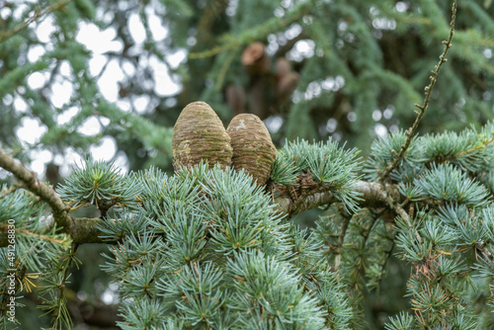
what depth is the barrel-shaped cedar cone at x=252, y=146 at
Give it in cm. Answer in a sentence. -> From the viewpoint of this photo, the barrel-shaped cedar cone at x=252, y=146 is 70.5 centimeters away.
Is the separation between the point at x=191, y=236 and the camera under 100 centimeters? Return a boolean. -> true
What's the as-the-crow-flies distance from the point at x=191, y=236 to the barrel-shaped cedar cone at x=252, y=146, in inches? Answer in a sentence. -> A straight line from the point at x=191, y=236 to the barrel-shaped cedar cone at x=252, y=146 would be 5.3 inches long.
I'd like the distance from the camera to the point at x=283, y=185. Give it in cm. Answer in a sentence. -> Looking through the camera, the point at x=283, y=185 is about 72.8 centimeters away.
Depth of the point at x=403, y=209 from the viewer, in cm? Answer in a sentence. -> The point at x=403, y=209 sits 77.7 centimeters from the camera.
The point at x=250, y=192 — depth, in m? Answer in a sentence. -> Seen from the camera, the point at x=250, y=192 lies at a depth of 0.632 meters.
